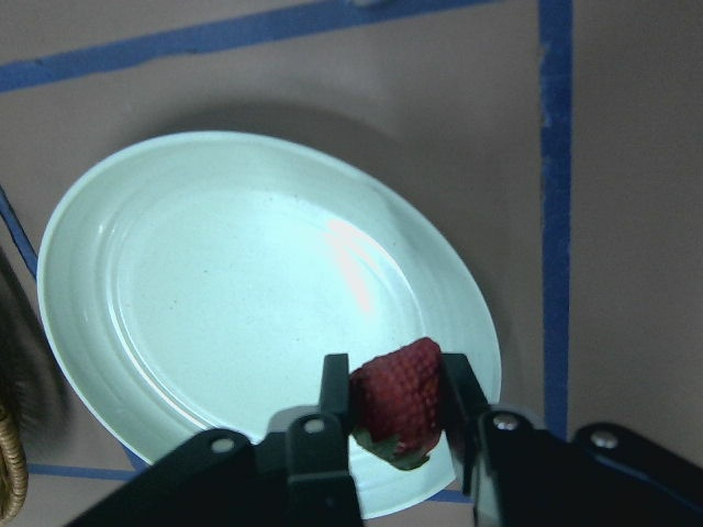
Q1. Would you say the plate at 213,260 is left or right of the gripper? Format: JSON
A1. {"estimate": "left"}

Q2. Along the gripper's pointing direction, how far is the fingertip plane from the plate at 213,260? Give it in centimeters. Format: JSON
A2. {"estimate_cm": 6.5}

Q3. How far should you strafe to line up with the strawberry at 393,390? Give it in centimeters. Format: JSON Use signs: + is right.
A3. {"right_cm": -0.2}

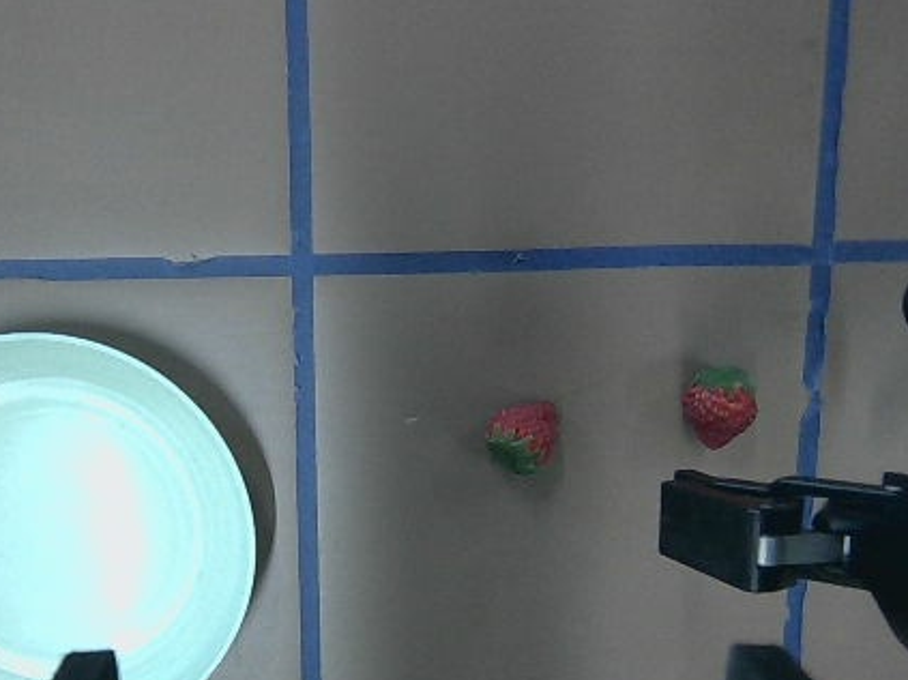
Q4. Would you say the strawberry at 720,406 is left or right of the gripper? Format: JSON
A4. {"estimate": "right"}

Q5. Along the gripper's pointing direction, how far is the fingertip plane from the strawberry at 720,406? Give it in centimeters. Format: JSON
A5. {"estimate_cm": 29.1}

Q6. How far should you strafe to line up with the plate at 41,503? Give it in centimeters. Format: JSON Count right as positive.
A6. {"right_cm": -16.4}

